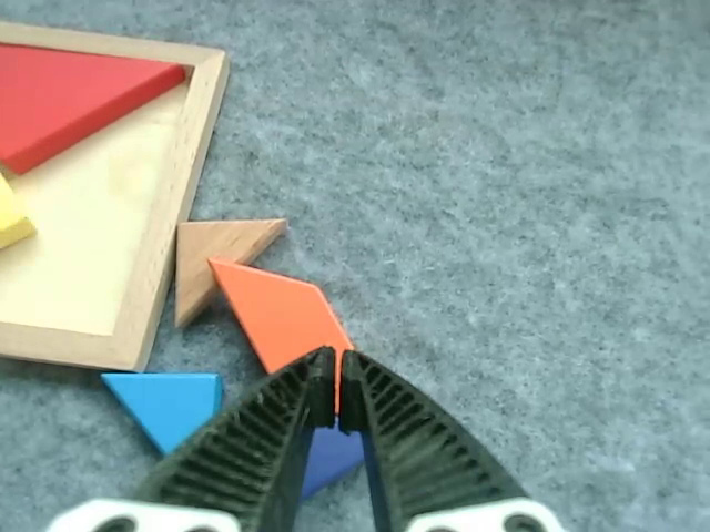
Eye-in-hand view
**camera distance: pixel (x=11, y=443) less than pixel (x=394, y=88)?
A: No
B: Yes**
B

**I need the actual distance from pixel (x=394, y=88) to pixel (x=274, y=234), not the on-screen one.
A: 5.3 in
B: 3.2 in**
B

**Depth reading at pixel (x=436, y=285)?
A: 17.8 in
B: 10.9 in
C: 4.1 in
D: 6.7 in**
D

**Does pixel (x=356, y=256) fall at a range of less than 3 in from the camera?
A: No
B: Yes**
A

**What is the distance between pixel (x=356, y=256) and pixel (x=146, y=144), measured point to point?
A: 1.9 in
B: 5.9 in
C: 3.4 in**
C

